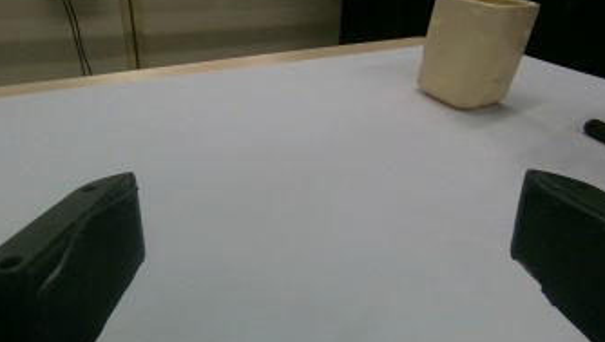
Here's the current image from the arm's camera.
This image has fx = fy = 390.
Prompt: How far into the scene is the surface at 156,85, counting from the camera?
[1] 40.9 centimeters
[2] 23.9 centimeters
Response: [1]

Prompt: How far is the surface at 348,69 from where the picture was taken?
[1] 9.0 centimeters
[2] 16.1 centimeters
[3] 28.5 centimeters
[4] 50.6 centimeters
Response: [4]

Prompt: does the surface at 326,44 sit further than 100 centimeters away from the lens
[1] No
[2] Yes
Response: [2]

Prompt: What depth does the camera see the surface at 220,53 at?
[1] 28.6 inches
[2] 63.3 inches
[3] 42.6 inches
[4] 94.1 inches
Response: [2]

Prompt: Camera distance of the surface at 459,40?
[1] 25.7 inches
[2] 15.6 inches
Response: [2]

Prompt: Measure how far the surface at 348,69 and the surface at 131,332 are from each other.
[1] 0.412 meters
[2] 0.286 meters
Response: [1]

